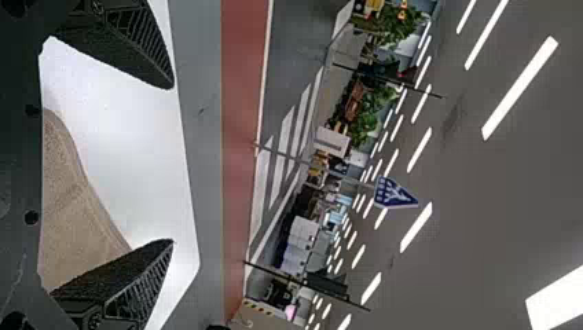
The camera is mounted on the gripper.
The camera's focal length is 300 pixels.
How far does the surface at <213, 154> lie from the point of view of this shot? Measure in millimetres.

~2661 millimetres

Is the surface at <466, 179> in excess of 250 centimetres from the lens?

yes

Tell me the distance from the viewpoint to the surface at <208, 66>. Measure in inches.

~81.6 inches

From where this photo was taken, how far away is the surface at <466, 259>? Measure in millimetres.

~3465 millimetres

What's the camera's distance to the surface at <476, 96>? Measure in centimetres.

~472.6 centimetres

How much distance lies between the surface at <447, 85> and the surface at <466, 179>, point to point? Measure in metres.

~3.337 metres

